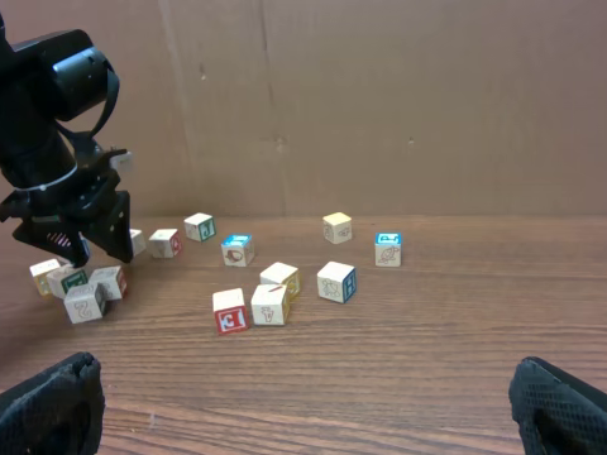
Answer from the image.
Q1. In the camera's view, which direction should the gripper travel to get farther from the white cube at column 271, row 297, right or left?
A1. Right.

Q2. From the wrist camera's view, if the gripper slides left, is it moving toward or away from the white cube at column 271, row 297?
A2. Toward.

